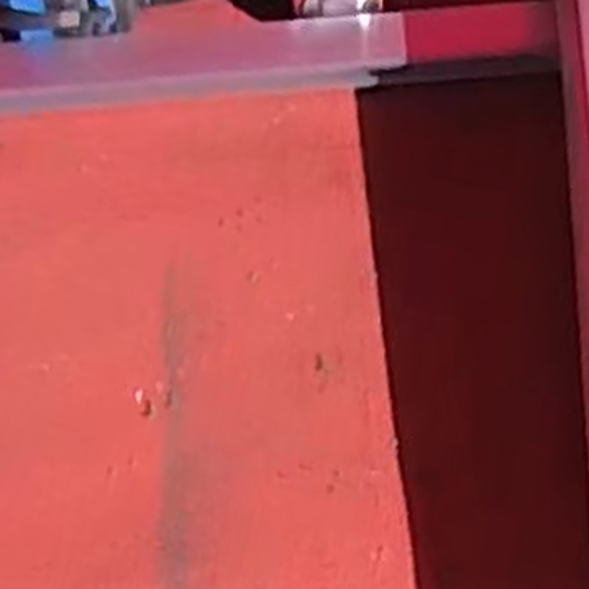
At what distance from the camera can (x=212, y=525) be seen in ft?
2.131

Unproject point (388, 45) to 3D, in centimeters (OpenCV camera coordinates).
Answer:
(6.2, -16.2, 79.7)

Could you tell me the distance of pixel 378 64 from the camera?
0.796m

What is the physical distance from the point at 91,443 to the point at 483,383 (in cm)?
22.7

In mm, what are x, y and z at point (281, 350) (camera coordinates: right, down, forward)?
(-8, 33, 702)

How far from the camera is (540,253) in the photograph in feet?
2.311

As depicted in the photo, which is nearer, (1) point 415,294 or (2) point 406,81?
(1) point 415,294

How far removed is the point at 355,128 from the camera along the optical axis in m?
0.783

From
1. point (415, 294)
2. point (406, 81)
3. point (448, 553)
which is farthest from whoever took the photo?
point (406, 81)

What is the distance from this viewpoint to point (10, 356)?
718 mm

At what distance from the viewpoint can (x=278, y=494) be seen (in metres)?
0.656

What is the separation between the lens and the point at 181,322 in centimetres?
71.7

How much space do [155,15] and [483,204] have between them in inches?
10.47

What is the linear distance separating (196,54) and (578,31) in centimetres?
26.7

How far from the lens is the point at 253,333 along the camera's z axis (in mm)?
709

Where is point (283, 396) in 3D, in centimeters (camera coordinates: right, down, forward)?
(-0.6, 5.9, 68.7)

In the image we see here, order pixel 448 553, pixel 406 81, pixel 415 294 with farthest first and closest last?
pixel 406 81
pixel 415 294
pixel 448 553

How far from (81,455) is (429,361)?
0.207 m

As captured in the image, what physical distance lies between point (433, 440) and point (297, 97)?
0.861ft

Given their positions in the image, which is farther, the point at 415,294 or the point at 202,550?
the point at 415,294

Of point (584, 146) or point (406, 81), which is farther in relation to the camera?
point (406, 81)

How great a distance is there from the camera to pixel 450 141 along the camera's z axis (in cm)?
76.4

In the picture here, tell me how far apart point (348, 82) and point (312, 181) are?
3.13 inches
